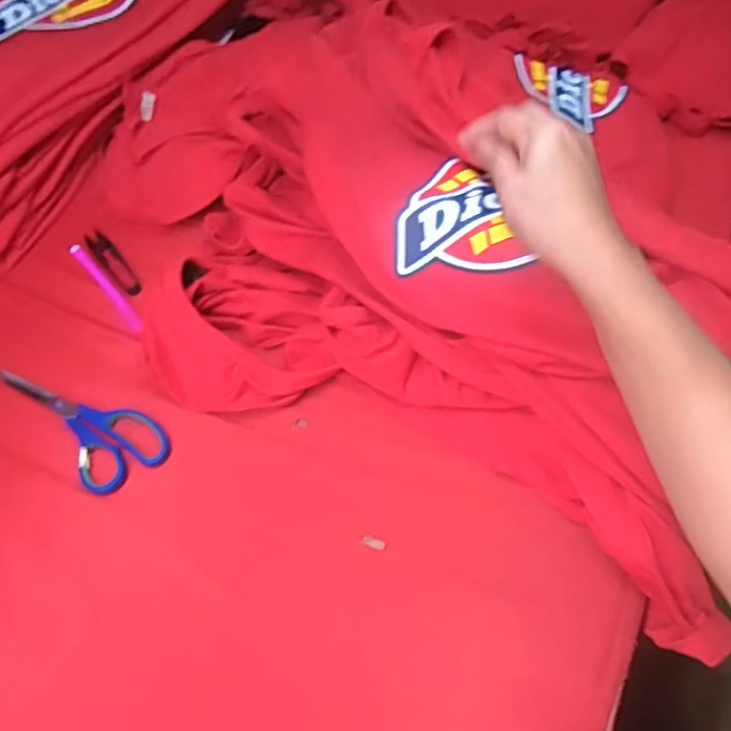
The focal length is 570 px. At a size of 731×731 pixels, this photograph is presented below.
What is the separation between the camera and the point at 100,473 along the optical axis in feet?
1.586

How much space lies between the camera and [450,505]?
1.546ft

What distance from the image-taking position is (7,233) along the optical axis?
574mm

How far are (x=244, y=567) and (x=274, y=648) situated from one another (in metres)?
0.069

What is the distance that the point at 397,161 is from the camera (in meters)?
0.507

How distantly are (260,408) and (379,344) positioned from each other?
0.396ft

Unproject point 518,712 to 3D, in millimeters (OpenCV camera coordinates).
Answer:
(115, 260, 398)

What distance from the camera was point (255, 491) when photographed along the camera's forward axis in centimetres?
47.8

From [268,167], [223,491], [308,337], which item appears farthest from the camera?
[268,167]

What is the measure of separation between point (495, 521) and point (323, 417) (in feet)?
0.570

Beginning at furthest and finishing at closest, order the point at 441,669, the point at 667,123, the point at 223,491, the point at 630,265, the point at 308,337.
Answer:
1. the point at 667,123
2. the point at 308,337
3. the point at 223,491
4. the point at 441,669
5. the point at 630,265

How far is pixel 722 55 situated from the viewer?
2.187 ft

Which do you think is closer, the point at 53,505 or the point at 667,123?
the point at 53,505

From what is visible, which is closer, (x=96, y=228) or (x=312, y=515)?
(x=312, y=515)

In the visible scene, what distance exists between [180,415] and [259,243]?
0.587 feet

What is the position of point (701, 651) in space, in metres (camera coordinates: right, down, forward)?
(0.253, 0.215, 0.402)

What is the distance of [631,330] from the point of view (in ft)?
1.110

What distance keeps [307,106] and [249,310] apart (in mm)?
198

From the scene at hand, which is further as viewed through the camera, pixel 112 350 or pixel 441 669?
pixel 112 350

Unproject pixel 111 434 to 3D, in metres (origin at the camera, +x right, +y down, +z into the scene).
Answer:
(-0.223, 0.063, 0.499)

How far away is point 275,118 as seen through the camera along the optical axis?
0.624m

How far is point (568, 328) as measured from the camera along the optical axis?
0.418 m

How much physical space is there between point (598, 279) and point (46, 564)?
18.49 inches
